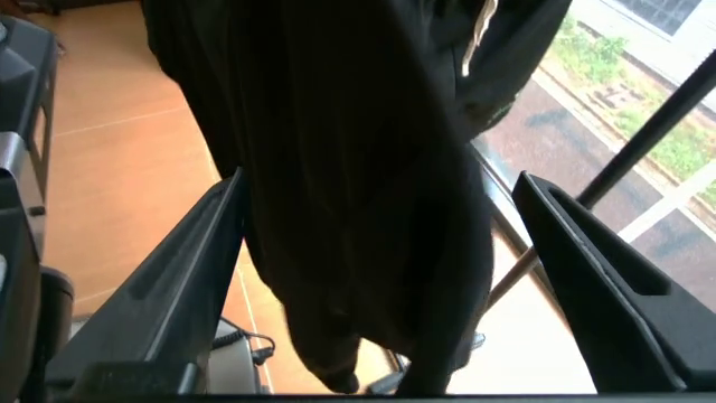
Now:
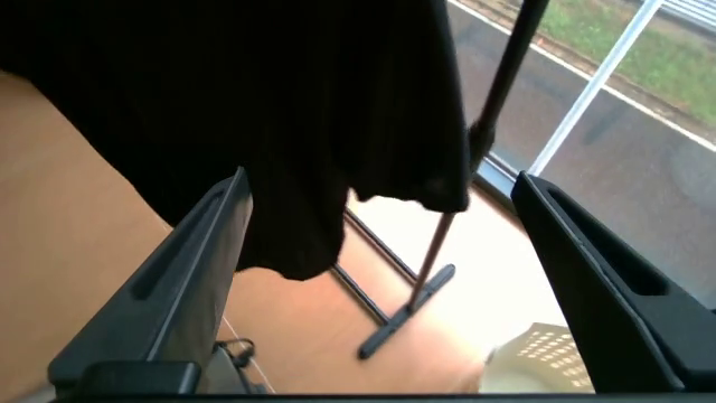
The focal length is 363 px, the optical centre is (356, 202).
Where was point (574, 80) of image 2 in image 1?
[654, 188]
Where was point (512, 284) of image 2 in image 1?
[537, 375]
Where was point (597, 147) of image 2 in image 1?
[663, 262]
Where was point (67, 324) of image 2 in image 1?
[108, 272]
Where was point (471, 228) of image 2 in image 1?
[507, 304]
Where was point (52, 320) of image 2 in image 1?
[96, 264]
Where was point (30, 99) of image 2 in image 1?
[144, 69]
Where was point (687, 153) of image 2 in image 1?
out of view
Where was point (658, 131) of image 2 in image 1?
out of view
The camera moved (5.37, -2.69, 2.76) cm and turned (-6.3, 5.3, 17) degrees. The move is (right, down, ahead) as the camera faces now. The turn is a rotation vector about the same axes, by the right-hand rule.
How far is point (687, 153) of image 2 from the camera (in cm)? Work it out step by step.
Match in image 1: out of view, so can't triangulate
Depth by eye ≈ 86.0 cm
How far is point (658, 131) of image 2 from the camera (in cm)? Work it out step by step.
Match in image 1: out of view, so can't triangulate
Depth by eye ≈ 87.3 cm
